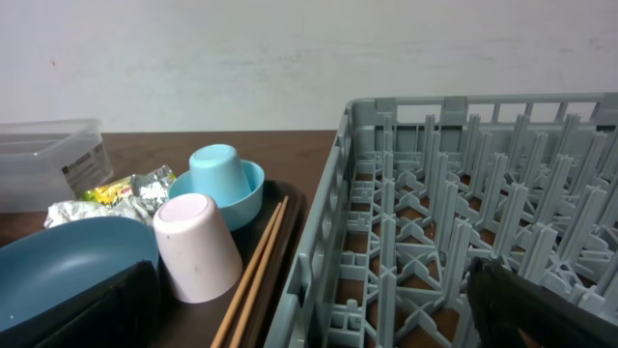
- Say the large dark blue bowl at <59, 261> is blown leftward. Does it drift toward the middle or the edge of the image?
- the edge
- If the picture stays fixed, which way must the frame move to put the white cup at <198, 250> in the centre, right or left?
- left
